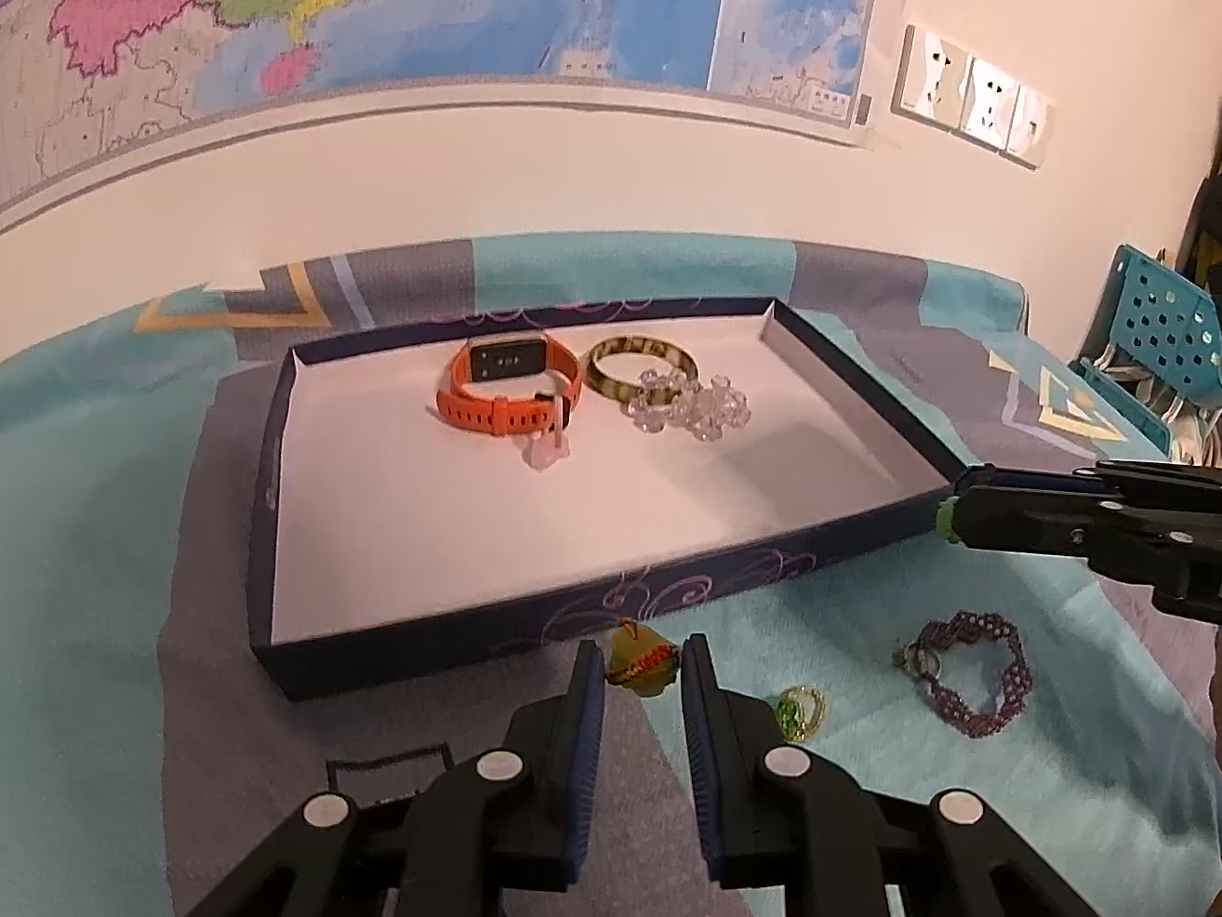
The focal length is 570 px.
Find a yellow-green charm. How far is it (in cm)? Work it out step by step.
Pixel: (641, 660)
Opposite edges: (629, 689), (654, 631)
Size in pixels = sqrt((654 - 629)^2 + (689 - 631)^2) = 63 px
Real size ≈ 1.4 cm
Depth = focal length * real size / size in pixels = 570 * 1.4 / 63 = 12.7 cm
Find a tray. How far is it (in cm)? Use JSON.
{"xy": [541, 631], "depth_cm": 17.7}
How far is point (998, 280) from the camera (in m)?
0.524
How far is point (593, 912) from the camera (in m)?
0.126
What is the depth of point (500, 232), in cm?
34.6
